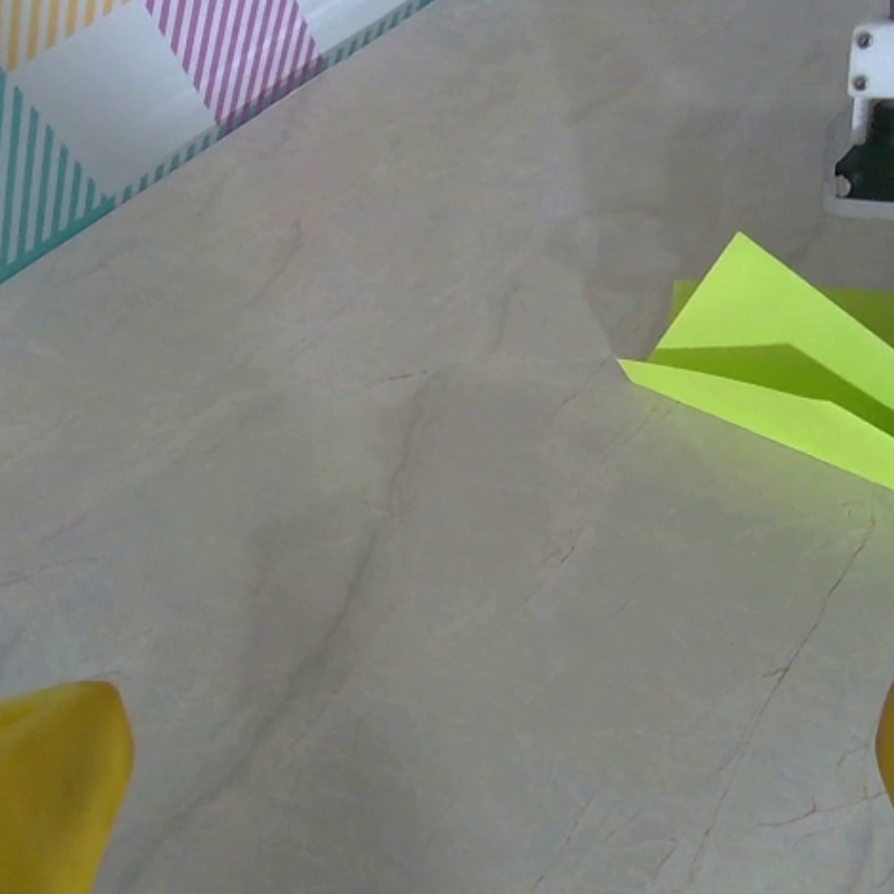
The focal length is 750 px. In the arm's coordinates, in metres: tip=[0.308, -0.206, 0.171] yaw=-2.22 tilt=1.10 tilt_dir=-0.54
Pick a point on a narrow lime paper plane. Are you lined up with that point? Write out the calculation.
Narrow lime paper plane: at (872, 381)
Going straight down, the gripper lands at: (613, 866)
Offset right in the picture ≈ 0.106 m
Offset up in the picture ≈ 0.142 m
Picture right, in the arm's axes = (cos(yaw), sin(yaw)) = (cos(-2.22), sin(-2.22)) = (-0.605, -0.797)
Picture up, in the arm's axes = (-sin(yaw), cos(yaw)) = (0.797, -0.605)
Move = offset right × picture right + offset up × picture up = 0.106 × (-0.605, -0.797) + 0.142 × (0.797, -0.605) = (0.049, -0.170) m
Goal = tip + move = (0.308, -0.206) + (0.049, -0.170) = (0.357, -0.376) m
Length of the move = √(0.049² + (-0.170)²) = 0.177 m
Lined up (within 0.02 m)? 0.177 ≥ 0.02, so no
